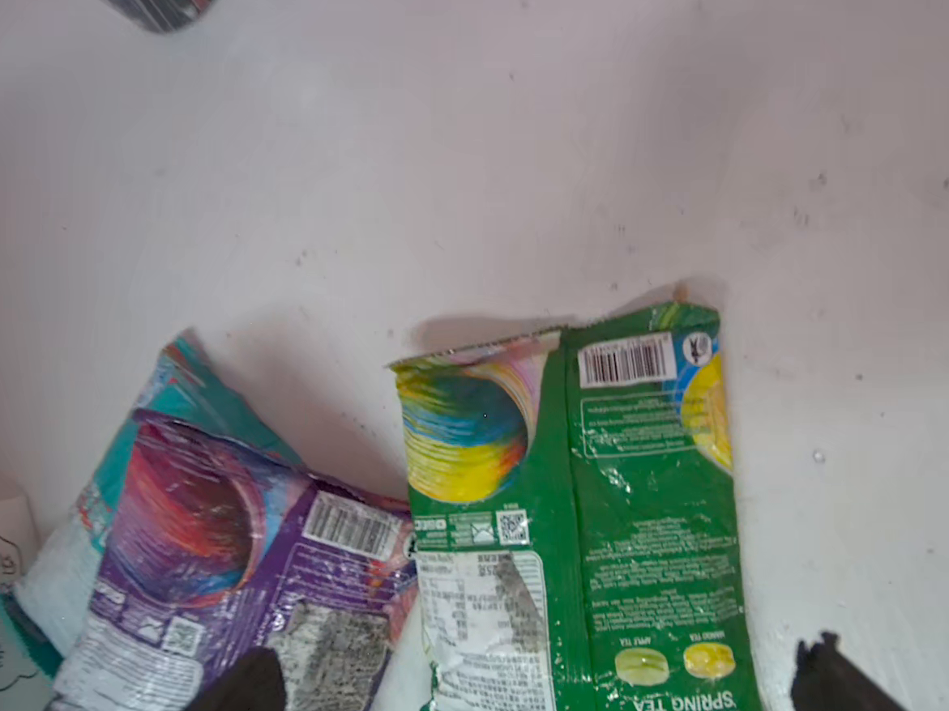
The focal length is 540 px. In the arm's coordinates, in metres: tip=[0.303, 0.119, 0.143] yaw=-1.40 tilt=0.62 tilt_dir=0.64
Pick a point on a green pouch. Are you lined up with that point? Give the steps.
Green pouch: pixel (582, 545)
Going straight down, the gripper lands at: (617, 534)
Gap right in the image: about -0.013 m
Gap up in the image: about -0.004 m
Image right, in the arm's axes = (cos(yaw), sin(yaw)) = (cos(-1.40), sin(-1.40)) = (0.170, -0.985)
Image up, in the arm's axes = (-sin(yaw), cos(yaw)) = (0.985, 0.170)
Move = gap right * image right + gap up * image up = -0.013 * (0.170, -0.985) + (-0.004) * (0.985, 0.170) = (-0.006, 0.012) m
Goal = tip + move = (0.303, 0.119) + (-0.006, 0.012) = (0.297, 0.131) m
Distance to move = sqrt((-0.006)^2 + 0.012^2) = 0.013 m
Lined up (within 0.02 m)? 0.013 < 0.02, so yes
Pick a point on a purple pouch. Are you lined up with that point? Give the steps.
Purple pouch: pixel (221, 555)
Going straight down, the gripper lands at: (617, 534)
Gap right in the image: about -0.148 m
Gap up in the image: about -0.008 m
Image right, in the arm's axes = (cos(yaw), sin(yaw)) = (cos(-1.40), sin(-1.40)) = (0.170, -0.985)
Image up, in the arm's axes = (-sin(yaw), cos(yaw)) = (0.985, 0.170)
Move = gap right * image right + gap up * image up = -0.148 * (0.170, -0.985) + (-0.008) * (0.985, 0.170) = (-0.033, 0.144) m
Goal = tip + move = (0.303, 0.119) + (-0.033, 0.144) = (0.270, 0.263) m
Distance to move = sqrt((-0.033)^2 + 0.144^2) = 0.148 m
Lined up (within 0.02 m)? 0.148 >= 0.02, so no
